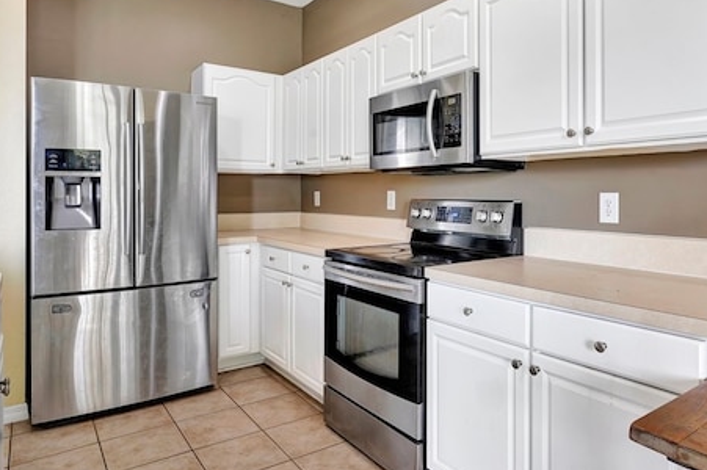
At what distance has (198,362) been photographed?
3.17 m

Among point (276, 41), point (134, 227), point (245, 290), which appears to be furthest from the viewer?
point (276, 41)

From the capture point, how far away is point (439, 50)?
2269mm

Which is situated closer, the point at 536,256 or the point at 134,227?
the point at 536,256

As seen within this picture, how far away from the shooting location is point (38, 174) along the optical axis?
8.75ft

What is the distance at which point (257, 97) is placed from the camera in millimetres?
3676

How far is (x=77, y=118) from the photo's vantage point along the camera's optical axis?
273 centimetres

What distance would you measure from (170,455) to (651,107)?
2.48 meters

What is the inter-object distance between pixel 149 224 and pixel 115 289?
1.27 feet

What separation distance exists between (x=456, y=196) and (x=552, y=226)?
2.05 feet

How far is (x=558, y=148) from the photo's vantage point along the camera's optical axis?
1.78 meters

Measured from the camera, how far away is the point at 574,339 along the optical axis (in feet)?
4.68

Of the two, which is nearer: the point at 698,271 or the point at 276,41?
the point at 698,271

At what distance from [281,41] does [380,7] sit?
3.88ft

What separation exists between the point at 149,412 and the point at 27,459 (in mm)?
595

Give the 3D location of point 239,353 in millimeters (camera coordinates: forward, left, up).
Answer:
(3470, 744, -777)

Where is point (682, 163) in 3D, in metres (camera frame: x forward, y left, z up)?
(1.69, -1.17, 0.25)

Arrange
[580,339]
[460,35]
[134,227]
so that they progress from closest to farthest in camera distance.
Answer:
[580,339] < [460,35] < [134,227]

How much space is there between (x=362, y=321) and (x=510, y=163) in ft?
3.24

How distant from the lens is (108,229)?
2841mm

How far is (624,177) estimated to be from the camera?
188cm

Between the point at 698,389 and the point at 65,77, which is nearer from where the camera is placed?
the point at 698,389

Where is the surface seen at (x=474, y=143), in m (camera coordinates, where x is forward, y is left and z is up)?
(2.10, -0.52, 0.39)
